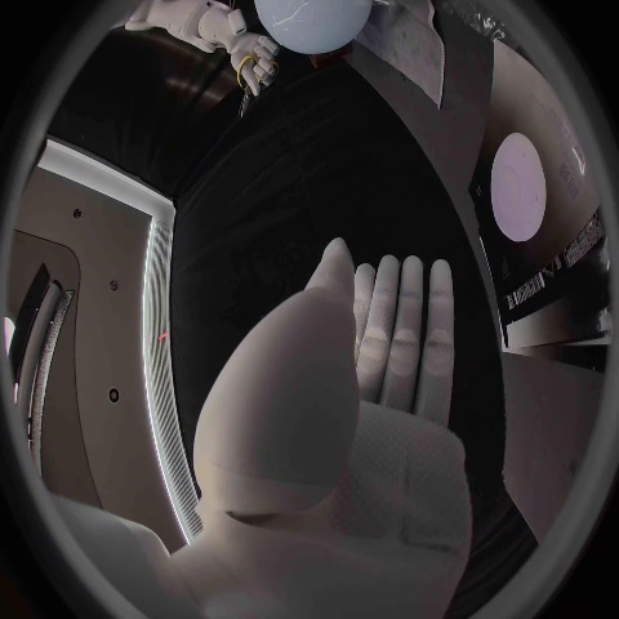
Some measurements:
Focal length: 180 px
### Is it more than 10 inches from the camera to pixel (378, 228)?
Yep

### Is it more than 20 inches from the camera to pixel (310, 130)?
Yep

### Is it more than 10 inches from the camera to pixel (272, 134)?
Yep

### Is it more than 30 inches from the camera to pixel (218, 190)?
Yep

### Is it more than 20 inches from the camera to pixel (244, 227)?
Yep

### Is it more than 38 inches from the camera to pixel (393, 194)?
Nope

